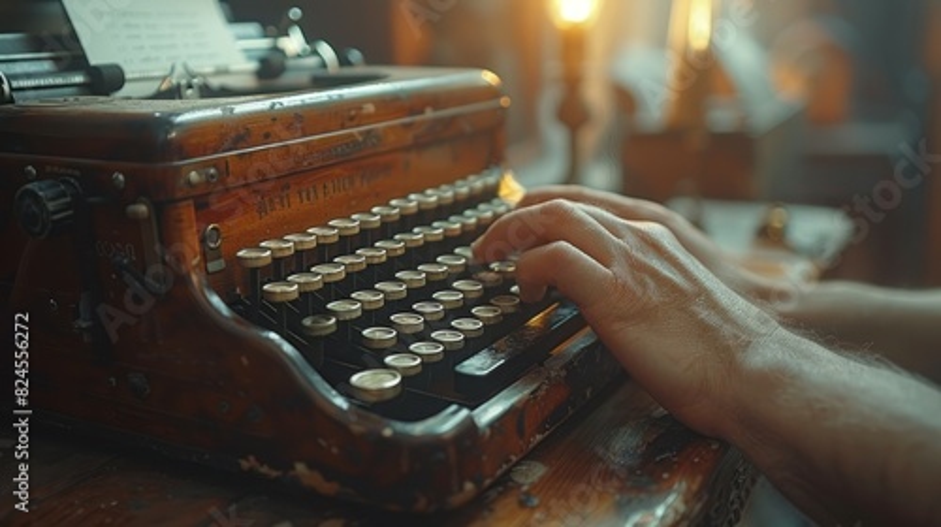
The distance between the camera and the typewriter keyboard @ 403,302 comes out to 78.8cm.
